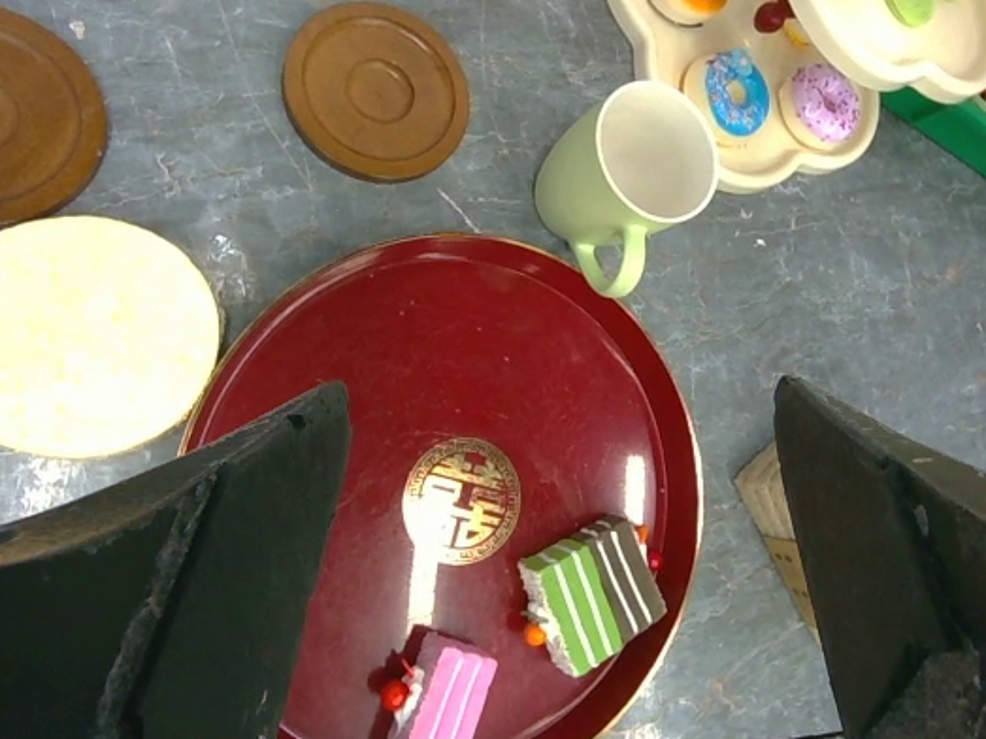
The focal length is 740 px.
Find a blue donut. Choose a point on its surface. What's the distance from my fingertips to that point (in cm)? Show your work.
Where the fingertips would meet: at (559, 397), depth ≈ 14.9 cm
Blue donut: at (739, 117), depth ≈ 53.4 cm
Forward = object depth − fingertip depth = 53.4 − 14.9 = 38.5 cm
Right of the fingertips ≈ 12.5 cm
Down from the fingertips ≈ -15.1 cm
Distance = √(forward² + right² + down²) = √(38.5² + 12.5² + (-15.1)²) = 43.2 cm
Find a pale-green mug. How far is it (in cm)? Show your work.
Position in the image: (643, 183)
Edges: (570, 244), (693, 103)
Span in pixels = √((693 − 570)² + (244 − 103)²) = 187 px
True span ≈ 11.2 cm
Depth = focal length × true span ÷ span in pixels = 740 × 11.2 ÷ 187 = 44.3 cm
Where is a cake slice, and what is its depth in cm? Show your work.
Position in the image: (451, 673)
Edges: (408, 689), (479, 713)
Span in pixels = √((479 − 408)² + (713 − 689)²) = 75 px
True span ≈ 3.9 cm
Depth = focal length × true span ÷ span in pixels = 740 × 3.9 ÷ 75 = 38.5 cm
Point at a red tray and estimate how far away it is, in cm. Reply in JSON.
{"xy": [459, 336], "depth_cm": 43.7}
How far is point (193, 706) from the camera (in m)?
0.09
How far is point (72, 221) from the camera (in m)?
0.32
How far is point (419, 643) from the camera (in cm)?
39.5
